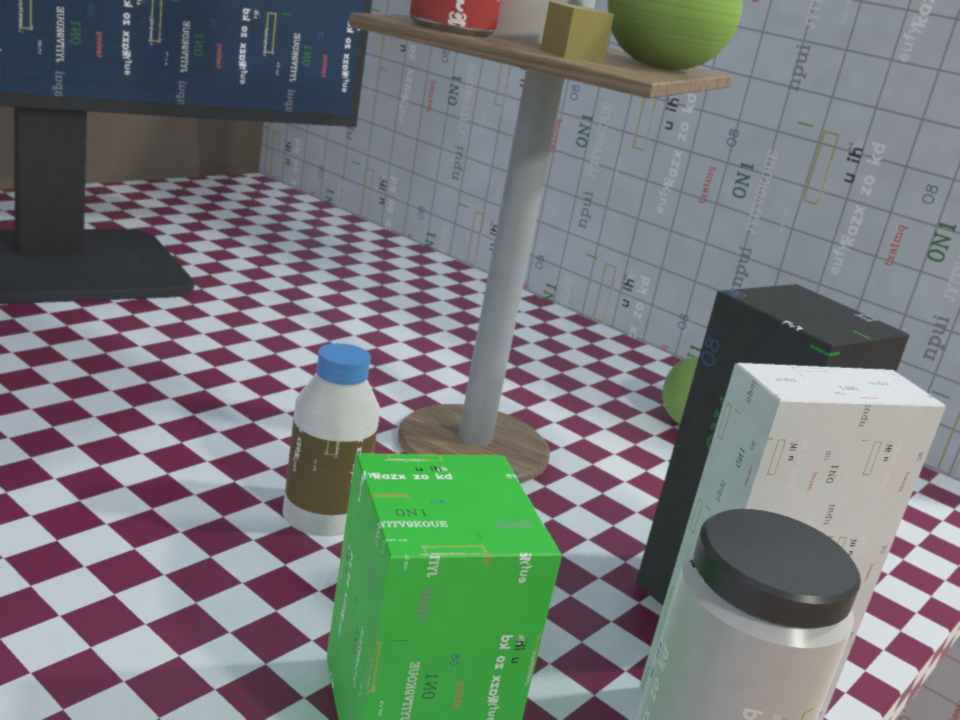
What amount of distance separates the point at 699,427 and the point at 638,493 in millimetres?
170

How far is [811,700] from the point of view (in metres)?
0.390

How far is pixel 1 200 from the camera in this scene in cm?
106.8

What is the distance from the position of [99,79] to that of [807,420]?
0.696 m

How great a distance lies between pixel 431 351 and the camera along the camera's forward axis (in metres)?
0.893

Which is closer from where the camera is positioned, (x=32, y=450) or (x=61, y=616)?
(x=61, y=616)

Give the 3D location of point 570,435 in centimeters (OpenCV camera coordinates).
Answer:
(7.1, 5.9, 78.6)

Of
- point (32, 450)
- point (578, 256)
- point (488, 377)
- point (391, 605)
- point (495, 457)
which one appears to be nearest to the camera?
point (391, 605)

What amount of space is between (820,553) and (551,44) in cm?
32.8

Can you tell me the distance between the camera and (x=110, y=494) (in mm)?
603

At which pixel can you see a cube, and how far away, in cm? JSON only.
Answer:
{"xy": [576, 32], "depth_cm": 56.4}

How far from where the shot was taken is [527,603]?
41.7 centimetres

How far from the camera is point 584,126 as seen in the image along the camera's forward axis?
39.66 inches

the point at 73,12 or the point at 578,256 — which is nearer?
the point at 73,12

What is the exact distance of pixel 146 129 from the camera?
120.9 cm

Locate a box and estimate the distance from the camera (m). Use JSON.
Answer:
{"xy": [438, 590], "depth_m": 0.401}

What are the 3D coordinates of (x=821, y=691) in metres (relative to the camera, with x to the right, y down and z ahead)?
(0.133, 0.129, 0.392)

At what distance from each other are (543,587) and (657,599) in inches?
8.09

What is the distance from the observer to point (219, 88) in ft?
3.041
